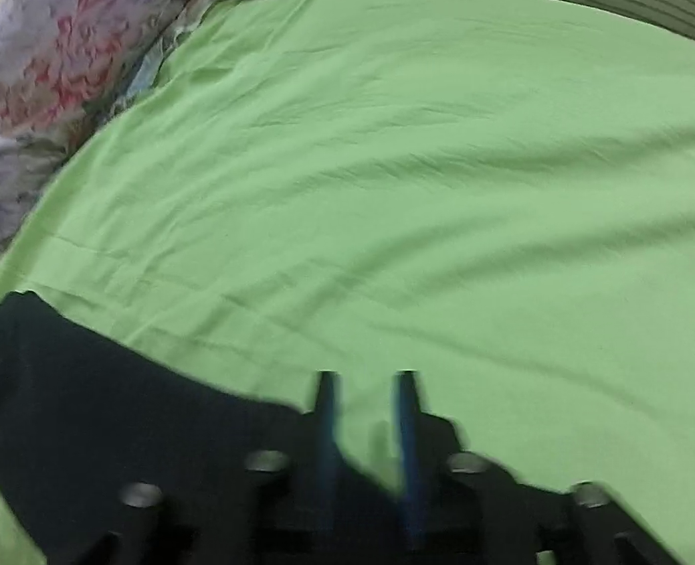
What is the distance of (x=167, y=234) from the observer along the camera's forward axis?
25.7cm

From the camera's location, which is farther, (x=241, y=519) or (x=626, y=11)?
(x=626, y=11)

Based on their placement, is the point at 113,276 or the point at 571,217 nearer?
the point at 571,217

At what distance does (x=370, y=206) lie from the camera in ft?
0.716

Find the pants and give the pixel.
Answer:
(101, 406)

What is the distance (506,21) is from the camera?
0.232m

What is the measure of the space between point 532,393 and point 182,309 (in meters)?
0.192

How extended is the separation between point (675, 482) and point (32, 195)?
0.536 meters

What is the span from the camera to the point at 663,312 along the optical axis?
0.505 ft

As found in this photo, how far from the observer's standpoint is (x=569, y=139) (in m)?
0.194

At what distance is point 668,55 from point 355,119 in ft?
0.747

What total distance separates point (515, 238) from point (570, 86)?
0.112 metres

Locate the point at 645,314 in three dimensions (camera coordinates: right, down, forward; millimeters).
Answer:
(141, 16, 157)

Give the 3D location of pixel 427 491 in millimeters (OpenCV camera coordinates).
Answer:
(17, 44, 77)

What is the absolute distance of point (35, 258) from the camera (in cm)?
29.6

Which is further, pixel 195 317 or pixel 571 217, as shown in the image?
pixel 195 317

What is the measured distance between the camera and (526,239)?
0.187 metres

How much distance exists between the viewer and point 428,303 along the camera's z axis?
19.0cm
